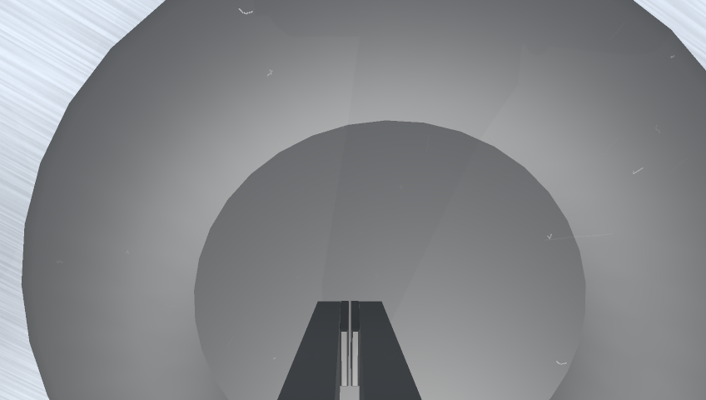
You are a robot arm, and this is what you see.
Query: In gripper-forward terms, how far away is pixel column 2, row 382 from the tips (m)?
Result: 0.009m
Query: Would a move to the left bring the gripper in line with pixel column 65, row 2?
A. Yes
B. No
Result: A
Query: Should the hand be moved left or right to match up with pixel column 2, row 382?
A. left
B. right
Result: A
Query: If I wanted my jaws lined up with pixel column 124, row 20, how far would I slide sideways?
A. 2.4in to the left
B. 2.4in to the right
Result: A
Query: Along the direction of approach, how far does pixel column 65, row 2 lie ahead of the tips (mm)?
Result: 8mm
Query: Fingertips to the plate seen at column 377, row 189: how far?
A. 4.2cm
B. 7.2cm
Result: A
